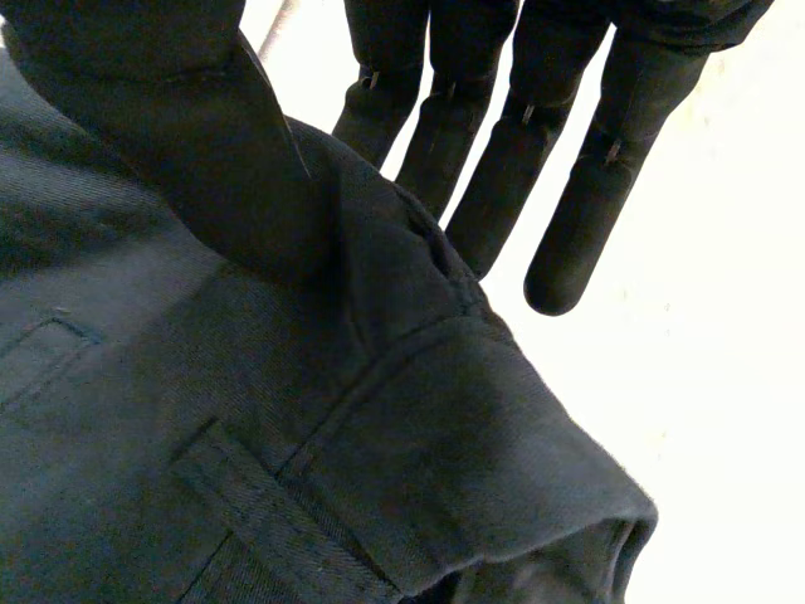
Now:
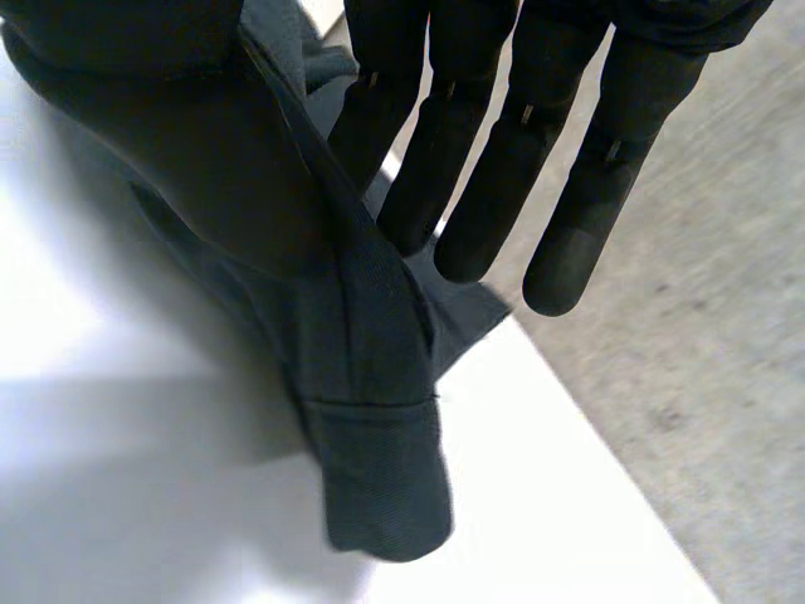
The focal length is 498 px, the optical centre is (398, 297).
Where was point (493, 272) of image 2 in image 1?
hidden
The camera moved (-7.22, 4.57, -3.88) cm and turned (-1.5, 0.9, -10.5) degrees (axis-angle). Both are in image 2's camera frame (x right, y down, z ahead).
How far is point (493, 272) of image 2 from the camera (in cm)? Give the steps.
Match in image 1: hidden, so can't triangulate
Depth ≈ 63.5 cm
